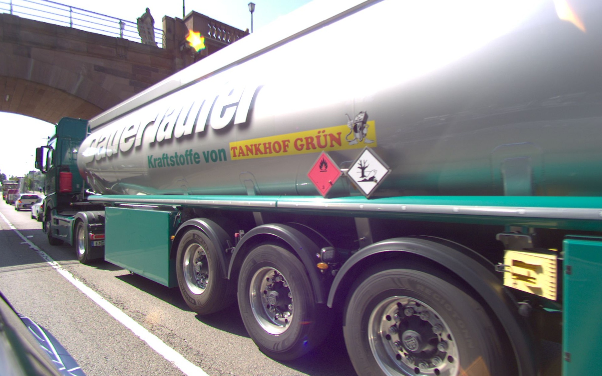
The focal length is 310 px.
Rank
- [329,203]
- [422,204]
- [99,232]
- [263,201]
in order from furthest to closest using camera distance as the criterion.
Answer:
1. [99,232]
2. [263,201]
3. [329,203]
4. [422,204]

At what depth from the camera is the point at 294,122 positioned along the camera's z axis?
8.97ft

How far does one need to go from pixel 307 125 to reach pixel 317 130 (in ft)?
0.39

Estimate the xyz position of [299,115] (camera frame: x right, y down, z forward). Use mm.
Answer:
(28, -602, 2722)

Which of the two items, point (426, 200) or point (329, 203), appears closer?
point (426, 200)

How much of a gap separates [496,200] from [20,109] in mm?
20461

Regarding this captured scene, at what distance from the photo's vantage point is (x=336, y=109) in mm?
2460

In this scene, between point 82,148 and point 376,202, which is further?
point 82,148

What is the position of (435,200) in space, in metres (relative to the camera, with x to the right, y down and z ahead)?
(0.85, 0.08, 1.91)

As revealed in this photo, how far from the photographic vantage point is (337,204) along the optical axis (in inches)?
91.2

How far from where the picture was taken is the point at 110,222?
256 inches

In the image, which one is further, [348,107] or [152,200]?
[152,200]

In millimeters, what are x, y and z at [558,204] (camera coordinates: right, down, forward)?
(1261, 84, 1505)

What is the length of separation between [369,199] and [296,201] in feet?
2.28

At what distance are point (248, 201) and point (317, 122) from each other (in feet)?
3.30

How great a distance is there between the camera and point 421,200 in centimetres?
191

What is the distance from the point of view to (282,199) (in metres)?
2.79

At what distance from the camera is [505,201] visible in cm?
166

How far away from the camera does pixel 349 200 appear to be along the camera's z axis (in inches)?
89.6

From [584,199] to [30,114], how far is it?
69.7 ft

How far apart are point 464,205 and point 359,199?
2.25ft

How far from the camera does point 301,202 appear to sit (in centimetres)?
254

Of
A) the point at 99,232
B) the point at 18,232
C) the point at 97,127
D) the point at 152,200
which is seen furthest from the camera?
the point at 18,232
